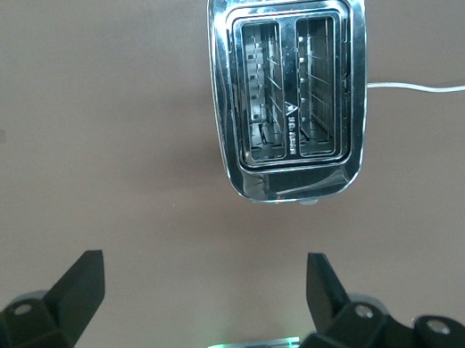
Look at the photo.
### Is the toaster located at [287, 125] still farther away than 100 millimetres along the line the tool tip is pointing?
yes

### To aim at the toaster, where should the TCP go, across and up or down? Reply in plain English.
70 millimetres to the right and 47 millimetres up, roughly.

